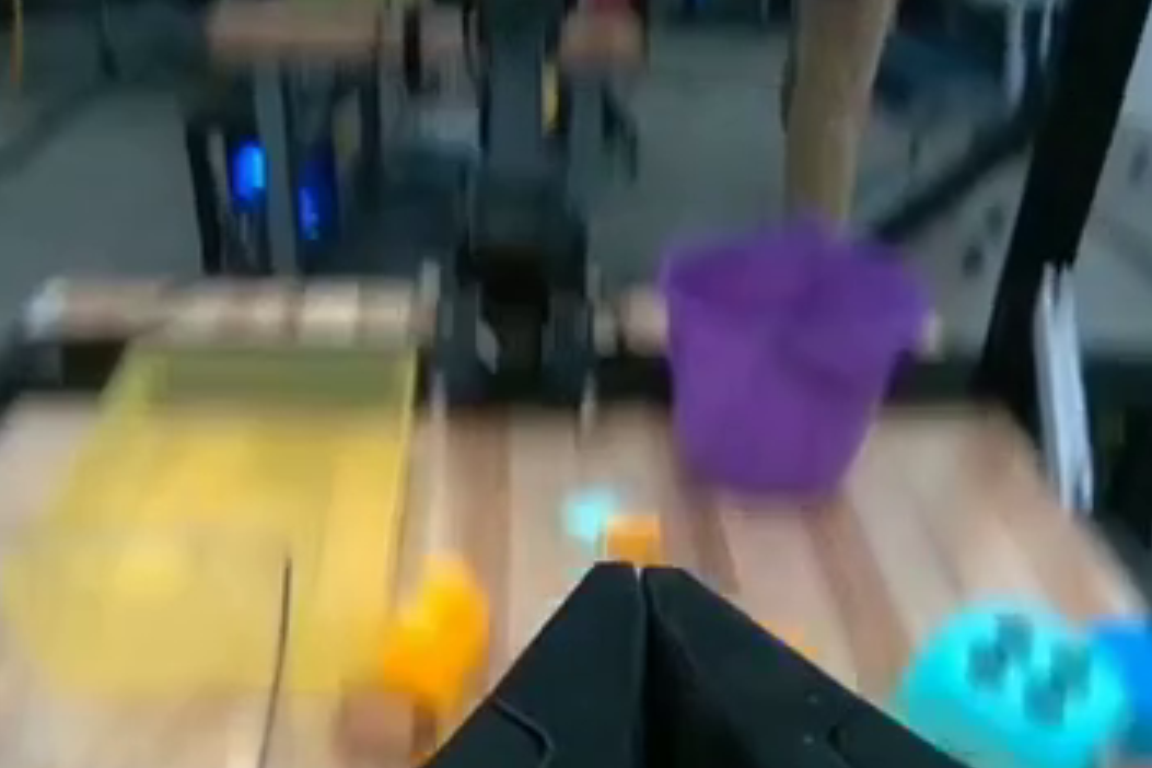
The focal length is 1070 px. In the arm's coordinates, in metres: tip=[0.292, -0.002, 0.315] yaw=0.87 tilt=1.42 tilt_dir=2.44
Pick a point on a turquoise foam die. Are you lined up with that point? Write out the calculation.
Turquoise foam die: at (1012, 697)
Going straight down, the gripper lands: below the picture
Error right in the picture: about 0.184 m
Error up in the picture: about 0.250 m
Picture right, in the arm's axes = (cos(yaw), sin(yaw)) = (cos(0.87), sin(0.87)) = (0.645, 0.764)
Picture up, in the arm's axes = (-sin(yaw), cos(yaw)) = (-0.764, 0.645)
Move = error right * picture right + error up * picture up = 0.184 * (0.645, 0.764) + 0.250 * (-0.764, 0.645) = (-0.072, 0.302) m
New position = tip + move = (0.292, -0.002) + (-0.072, 0.302) = (0.220, 0.300) m
Distance to move = sqrt((-0.072)^2 + 0.302^2) = 0.310 m
Lined up (within 0.02 m)? 0.310 >= 0.02, so no
